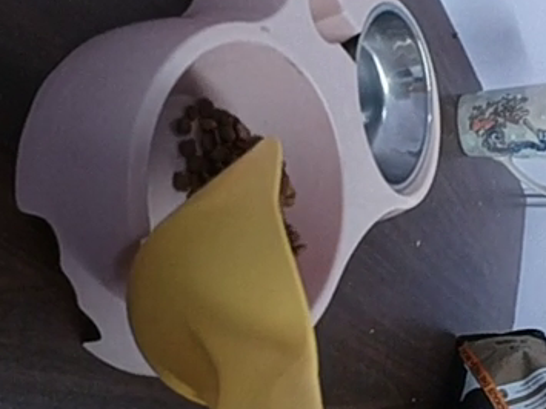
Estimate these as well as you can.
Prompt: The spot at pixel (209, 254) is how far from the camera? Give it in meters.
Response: 0.118 meters.

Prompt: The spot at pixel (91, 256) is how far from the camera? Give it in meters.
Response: 0.159 meters.

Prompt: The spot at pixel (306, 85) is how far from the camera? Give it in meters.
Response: 0.233 meters.

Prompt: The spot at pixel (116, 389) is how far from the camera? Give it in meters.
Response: 0.201 meters.

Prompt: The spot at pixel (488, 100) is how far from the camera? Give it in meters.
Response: 0.545 meters.

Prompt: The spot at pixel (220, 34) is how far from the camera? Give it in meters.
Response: 0.184 meters.

